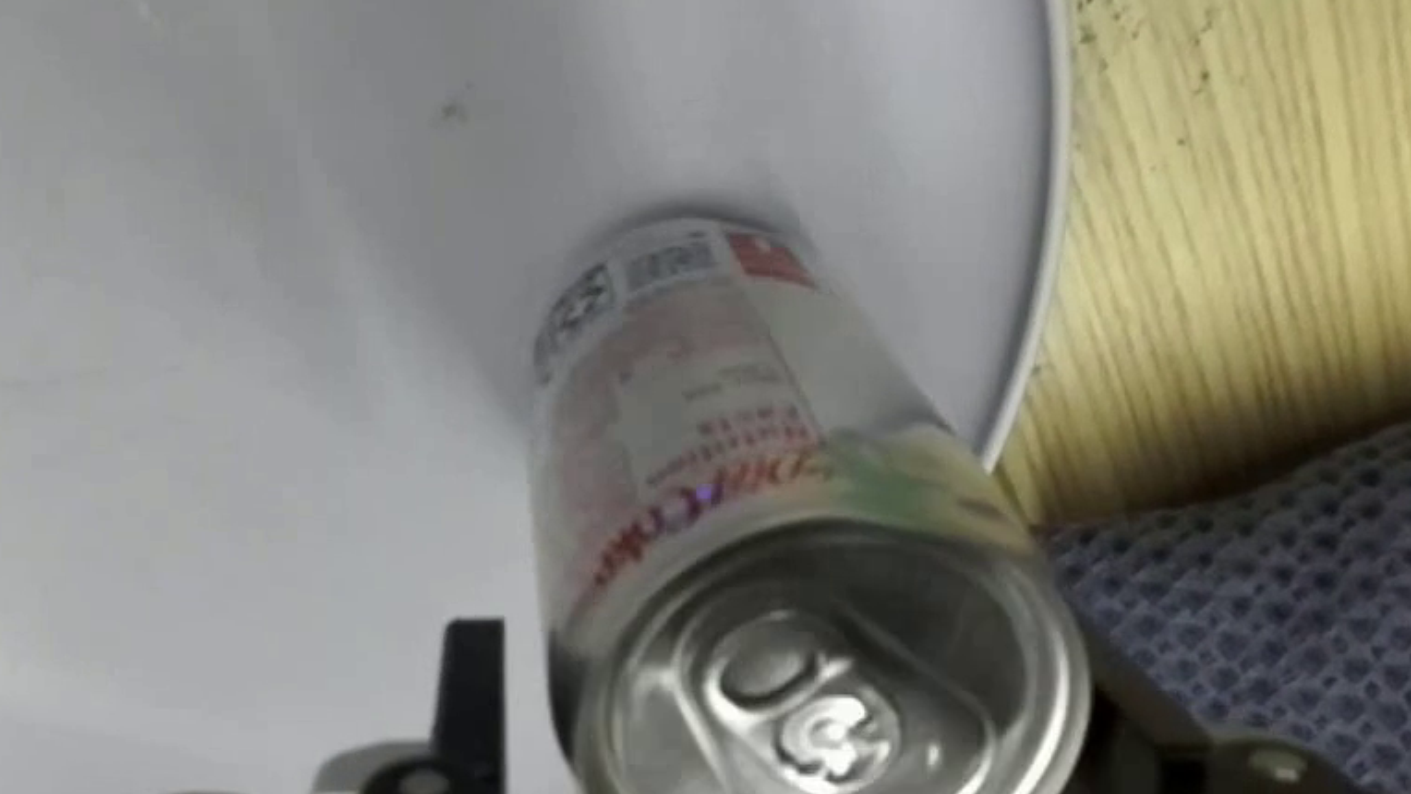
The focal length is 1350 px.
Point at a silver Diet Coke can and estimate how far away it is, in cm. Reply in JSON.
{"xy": [689, 392], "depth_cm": 15.9}
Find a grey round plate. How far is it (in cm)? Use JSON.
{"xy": [24, 357], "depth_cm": 23.0}
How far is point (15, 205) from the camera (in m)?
0.219
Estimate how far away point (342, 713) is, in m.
0.261
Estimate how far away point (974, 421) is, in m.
0.232
